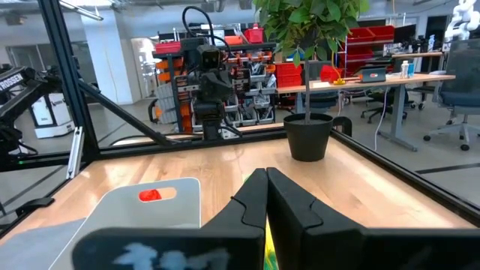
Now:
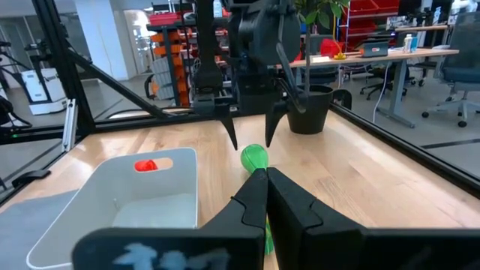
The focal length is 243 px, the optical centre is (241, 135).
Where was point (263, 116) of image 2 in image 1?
[266, 143]
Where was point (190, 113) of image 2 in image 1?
[194, 140]
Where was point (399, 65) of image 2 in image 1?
[397, 90]
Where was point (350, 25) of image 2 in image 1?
[348, 51]
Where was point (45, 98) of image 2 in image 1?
[50, 122]
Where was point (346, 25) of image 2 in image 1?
[345, 51]
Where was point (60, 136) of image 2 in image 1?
[65, 163]
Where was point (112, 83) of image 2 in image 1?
[118, 111]
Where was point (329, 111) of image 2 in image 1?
[330, 138]
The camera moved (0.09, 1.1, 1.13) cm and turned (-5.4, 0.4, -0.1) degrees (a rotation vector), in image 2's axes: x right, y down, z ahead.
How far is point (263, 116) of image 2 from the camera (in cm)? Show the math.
Match in image 1: (266, 143)
Lens distortion: small
With the camera's turn undone = (266, 143) rotated by (5.4, -0.4, 0.1) degrees = (264, 120)
Parallax in y = 120 - 116 = 4 px, too small to triangulate
Estimated depth ~ 73.5 cm
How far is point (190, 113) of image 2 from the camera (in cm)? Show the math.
Match in image 1: (194, 140)
Lens distortion: small
With the camera's turn undone = (194, 140) rotated by (5.4, -0.4, 0.1) degrees = (192, 117)
Parallax in y = 117 - 113 = 4 px, too small to triangulate
Estimated depth ~ 75.0 cm
